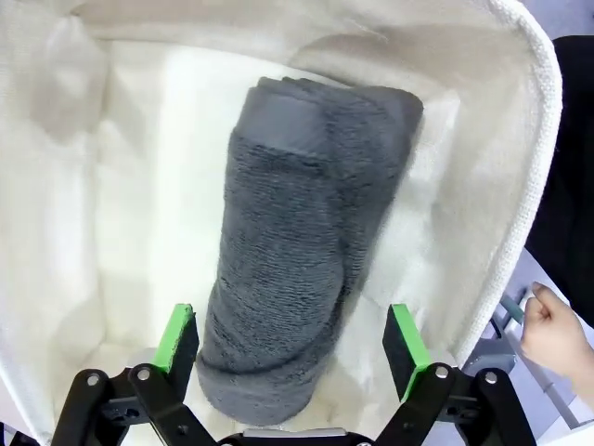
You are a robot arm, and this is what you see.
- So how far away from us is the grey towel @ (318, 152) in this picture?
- ~11.7 cm
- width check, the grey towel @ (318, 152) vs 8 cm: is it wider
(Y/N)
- N
